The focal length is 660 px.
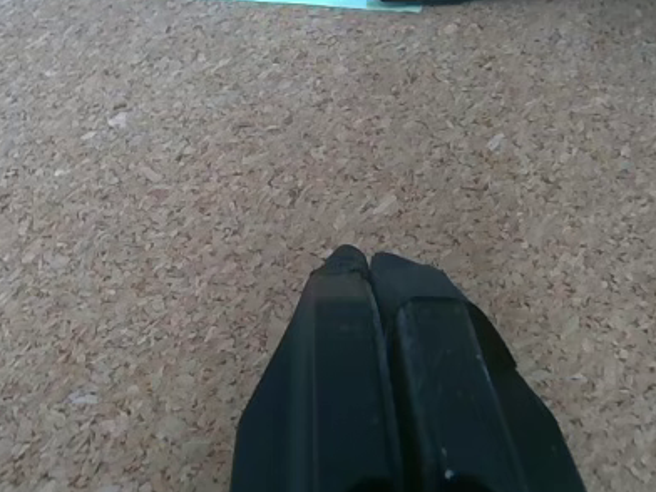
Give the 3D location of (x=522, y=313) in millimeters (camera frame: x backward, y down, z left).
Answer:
(-103, 10, -30)

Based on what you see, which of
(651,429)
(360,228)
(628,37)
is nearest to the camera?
(651,429)

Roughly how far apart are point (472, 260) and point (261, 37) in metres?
0.075

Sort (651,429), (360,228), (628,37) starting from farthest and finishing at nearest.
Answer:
(628,37) > (360,228) > (651,429)

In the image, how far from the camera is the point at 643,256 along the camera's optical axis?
0.107m

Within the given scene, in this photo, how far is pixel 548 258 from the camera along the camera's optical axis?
0.109 metres

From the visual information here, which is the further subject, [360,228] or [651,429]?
[360,228]

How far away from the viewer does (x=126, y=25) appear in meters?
0.159

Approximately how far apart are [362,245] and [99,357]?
0.046 m

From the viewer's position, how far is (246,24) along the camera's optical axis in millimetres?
154

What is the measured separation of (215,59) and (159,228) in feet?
0.158

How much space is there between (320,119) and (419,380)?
0.076 m

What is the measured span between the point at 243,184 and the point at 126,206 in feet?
0.073

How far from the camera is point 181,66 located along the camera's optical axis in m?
0.147

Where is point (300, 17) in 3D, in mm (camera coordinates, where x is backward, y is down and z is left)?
(-154, -54, 7)

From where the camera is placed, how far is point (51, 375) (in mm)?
103

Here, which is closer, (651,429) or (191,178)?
(651,429)

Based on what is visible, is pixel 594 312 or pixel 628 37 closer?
pixel 594 312

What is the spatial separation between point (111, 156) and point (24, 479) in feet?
0.209

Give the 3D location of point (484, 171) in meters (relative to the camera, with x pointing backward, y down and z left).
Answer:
(-0.121, -0.014, -0.028)

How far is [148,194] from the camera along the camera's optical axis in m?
0.124

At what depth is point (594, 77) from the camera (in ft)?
0.435

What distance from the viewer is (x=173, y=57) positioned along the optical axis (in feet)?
0.488
